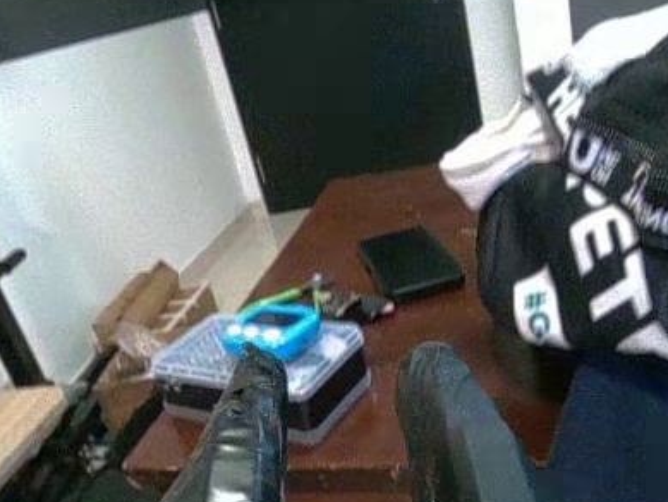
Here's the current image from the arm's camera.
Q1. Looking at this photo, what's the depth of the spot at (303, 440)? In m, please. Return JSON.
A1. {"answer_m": 0.457}

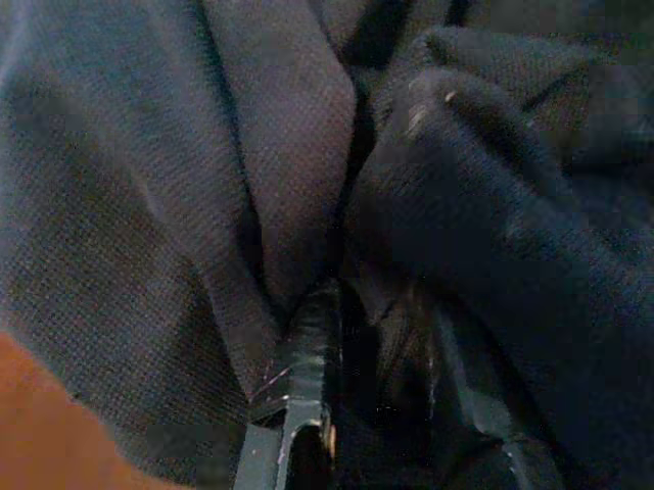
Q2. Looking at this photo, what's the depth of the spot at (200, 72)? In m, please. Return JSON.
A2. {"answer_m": 0.082}

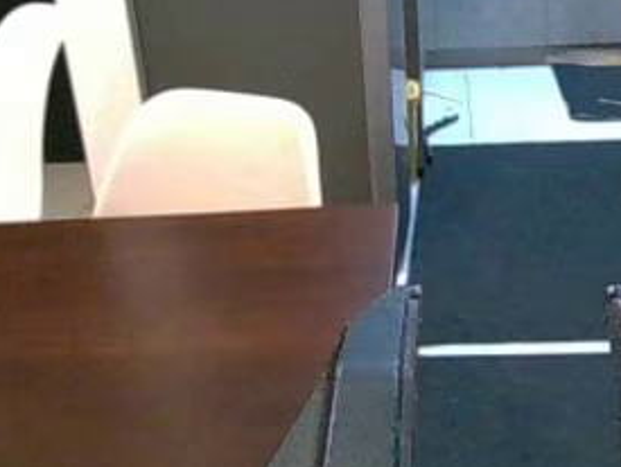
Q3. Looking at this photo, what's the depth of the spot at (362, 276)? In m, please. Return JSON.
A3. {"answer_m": 0.650}

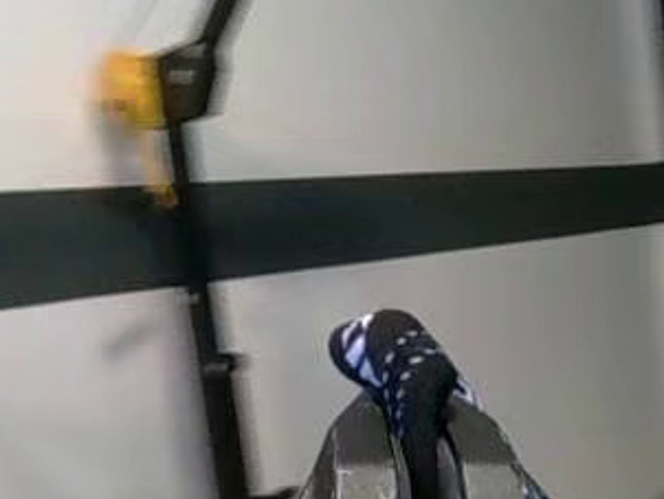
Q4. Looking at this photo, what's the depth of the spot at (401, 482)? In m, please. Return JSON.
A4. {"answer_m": 0.085}

